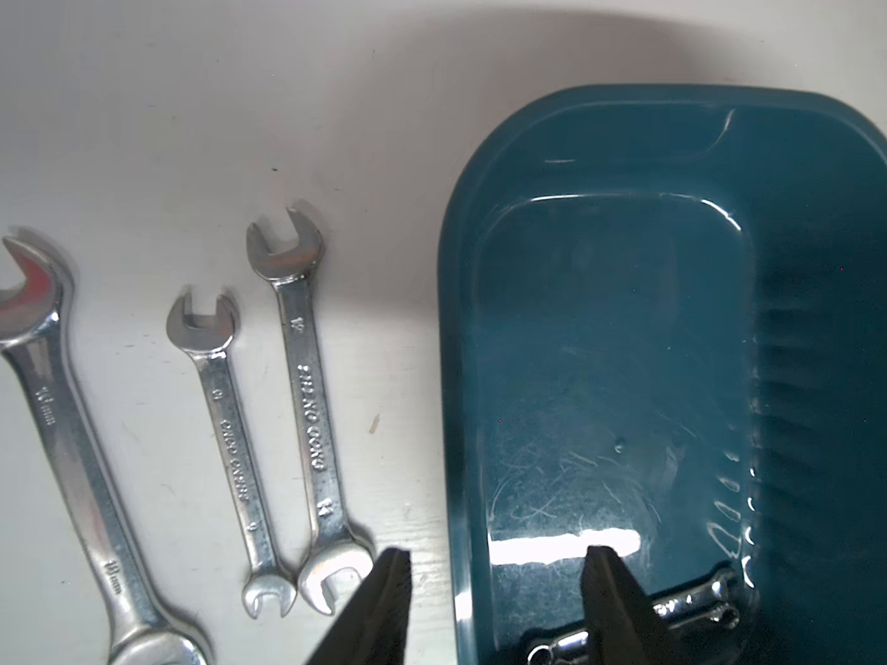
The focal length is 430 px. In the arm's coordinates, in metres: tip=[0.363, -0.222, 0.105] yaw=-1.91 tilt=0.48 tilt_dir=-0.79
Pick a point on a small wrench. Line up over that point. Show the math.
Small wrench: at (692, 598)
Going straight down, the gripper lands at: (455, 440)
Error right in the picture: about 0.113 m
Error up in the picture: about -0.079 m
Picture right, in the arm's axes = (cos(yaw), sin(yaw)) = (cos(-1.91), sin(-1.91)) = (-0.333, -0.943)
Picture up, in the arm's axes = (-sin(yaw), cos(yaw)) = (0.943, -0.333)
Move = error right * picture right + error up * picture up = 0.113 * (-0.333, -0.943) + (-0.079) * (0.943, -0.333) = (-0.112, -0.080) m
Goal = tip + move = (0.363, -0.222) + (-0.112, -0.080) = (0.251, -0.302) m
Length of the move = sqrt((-0.112)^2 + (-0.080)^2) = 0.138 m
Lined up to begin with (within 0.02 m)? 0.138 >= 0.02, so no
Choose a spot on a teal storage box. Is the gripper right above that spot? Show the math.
Teal storage box: at (689, 317)
Going straight down, the gripper lands at: (455, 440)
Error right in the picture: about 0.107 m
Error up in the picture: about 0.048 m
Picture right, in the arm's axes = (cos(yaw), sin(yaw)) = (cos(-1.91), sin(-1.91)) = (-0.333, -0.943)
Picture up, in the arm's axes = (-sin(yaw), cos(yaw)) = (0.943, -0.333)
Move = error right * picture right + error up * picture up = 0.107 * (-0.333, -0.943) + 0.048 * (0.943, -0.333) = (0.010, -0.117) m
Goal = tip + move = (0.363, -0.222) + (0.010, -0.117) = (0.373, -0.339) m
Length of the move = sqrt(0.010^2 + (-0.117)^2) = 0.117 m
Lined up (within 0.02 m)? 0.117 >= 0.02, so no
